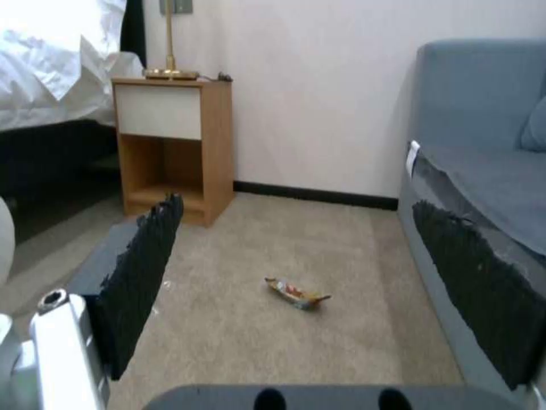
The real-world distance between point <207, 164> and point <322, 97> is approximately 594 mm.
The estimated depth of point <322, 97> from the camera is 1310 mm.
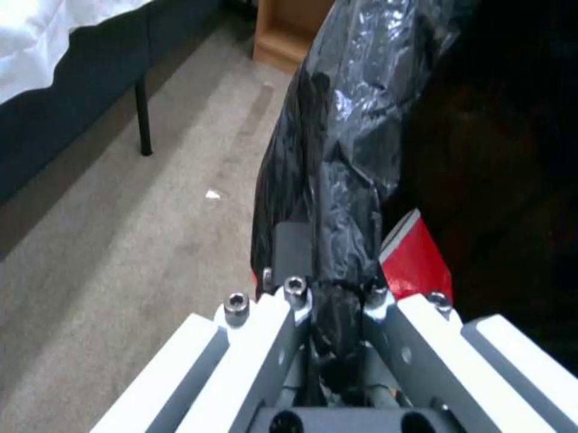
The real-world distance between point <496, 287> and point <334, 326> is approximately 226 mm.
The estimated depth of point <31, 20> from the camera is 282 mm.
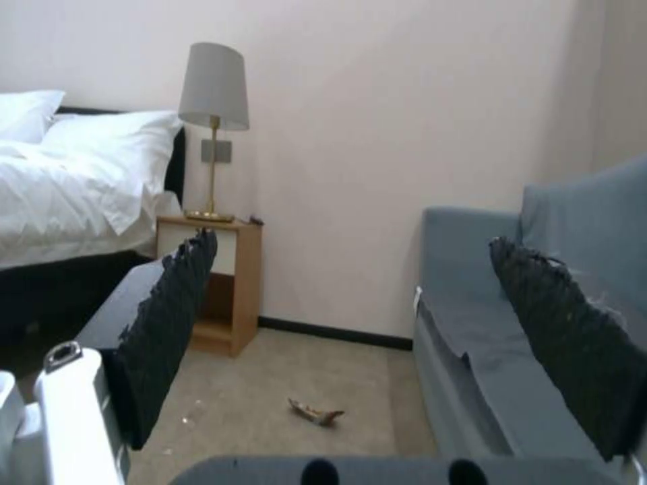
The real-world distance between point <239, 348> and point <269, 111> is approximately 943 mm.
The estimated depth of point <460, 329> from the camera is 916 mm.
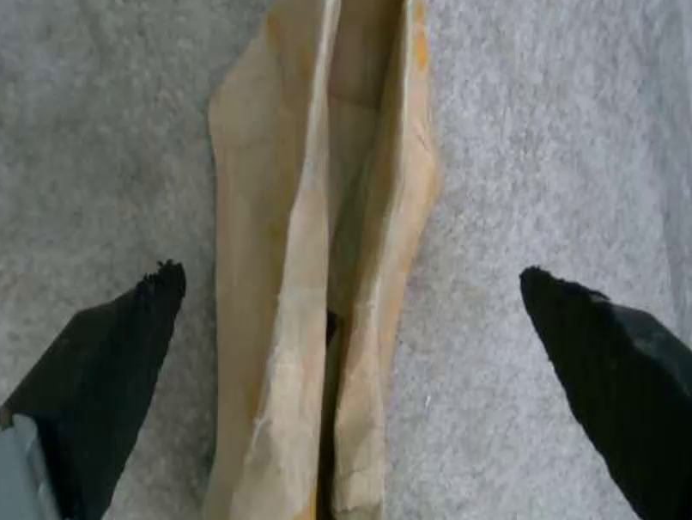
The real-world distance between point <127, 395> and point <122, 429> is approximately 5 mm.
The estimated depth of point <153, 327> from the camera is 99 mm.
